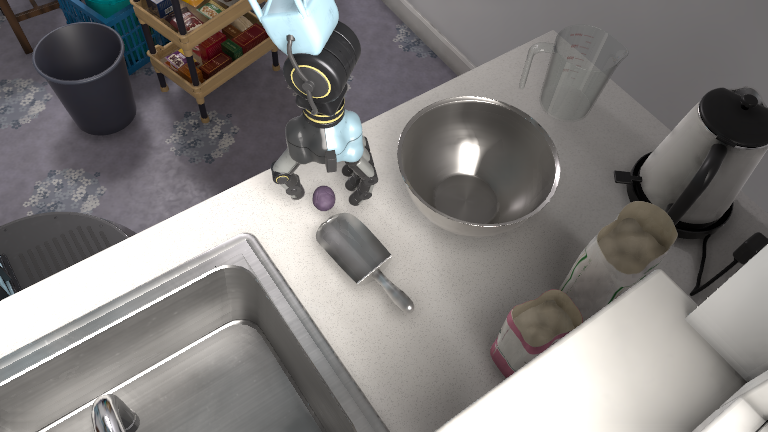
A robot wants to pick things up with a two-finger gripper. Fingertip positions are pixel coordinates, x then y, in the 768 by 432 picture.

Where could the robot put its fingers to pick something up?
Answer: [[307, 202], [341, 201]]

